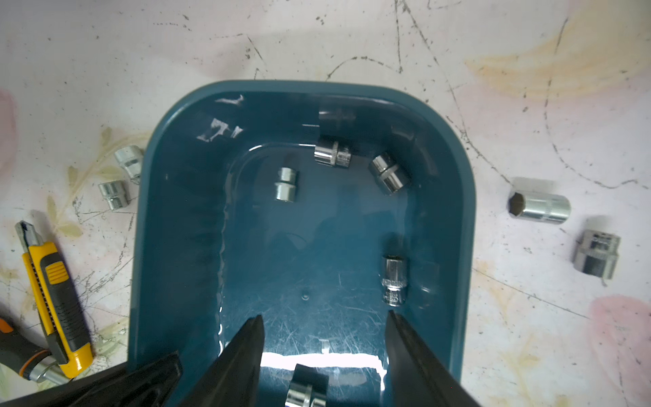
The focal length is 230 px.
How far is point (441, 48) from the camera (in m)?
0.152
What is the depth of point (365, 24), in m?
0.157
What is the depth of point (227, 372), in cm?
6.4
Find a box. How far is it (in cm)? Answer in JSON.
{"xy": [305, 237], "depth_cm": 18.0}
